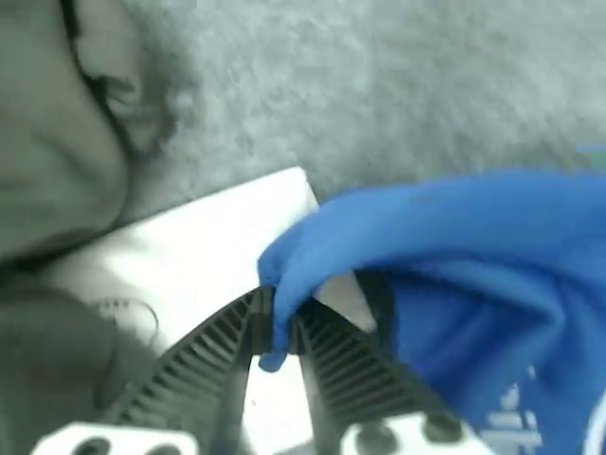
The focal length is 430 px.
**Tell me if the white garment at (181, 275) is beyond 5.6 cm from the camera.**
yep

**How do point (114, 83) and point (487, 171) compare, which is closer to the camera?**
point (114, 83)

**In this picture, how far from the camera is point (331, 139) in centimetres?**
~14.1 cm

**What distance is point (129, 258) from the camera at in centimetres?**
~12.8 cm

**nearer the camera? point (87, 210) or point (292, 423)**
point (87, 210)

